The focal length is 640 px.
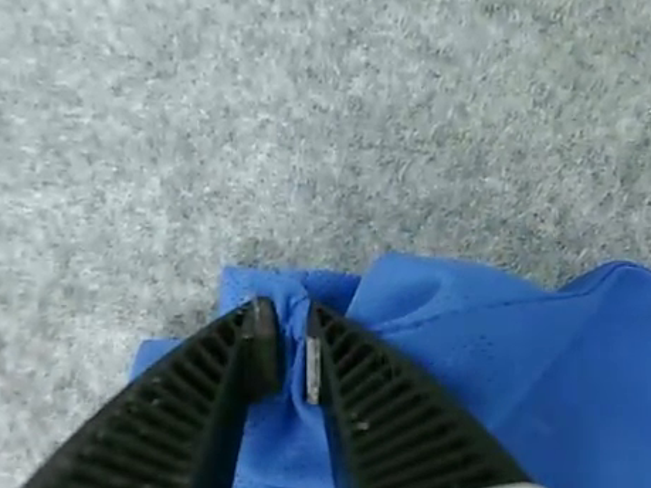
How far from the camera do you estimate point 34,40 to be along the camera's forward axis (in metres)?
0.152

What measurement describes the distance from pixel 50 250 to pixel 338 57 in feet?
0.267

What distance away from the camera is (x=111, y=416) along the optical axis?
95 mm

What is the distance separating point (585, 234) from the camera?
152 millimetres

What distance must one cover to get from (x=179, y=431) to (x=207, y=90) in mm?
85

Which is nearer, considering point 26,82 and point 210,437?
point 210,437

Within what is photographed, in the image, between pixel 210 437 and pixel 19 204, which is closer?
pixel 210 437

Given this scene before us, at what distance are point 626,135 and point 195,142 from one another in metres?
0.100

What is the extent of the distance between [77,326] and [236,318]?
5.1 cm

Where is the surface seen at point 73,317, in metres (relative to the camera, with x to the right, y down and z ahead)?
(-0.060, 0.017, 0.153)

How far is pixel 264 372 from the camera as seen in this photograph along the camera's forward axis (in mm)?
121

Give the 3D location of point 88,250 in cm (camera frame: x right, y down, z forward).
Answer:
(-5.6, 0.1, 15.1)

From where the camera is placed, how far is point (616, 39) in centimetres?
14.8

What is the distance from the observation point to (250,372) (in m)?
0.120

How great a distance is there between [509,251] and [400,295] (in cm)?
3.7

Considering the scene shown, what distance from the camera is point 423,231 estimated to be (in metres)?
0.150

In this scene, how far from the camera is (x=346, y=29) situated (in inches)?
5.87

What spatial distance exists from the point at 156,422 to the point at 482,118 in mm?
98

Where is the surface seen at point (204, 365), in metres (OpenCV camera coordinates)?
(-0.020, 0.020, 0.110)

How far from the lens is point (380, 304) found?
129mm
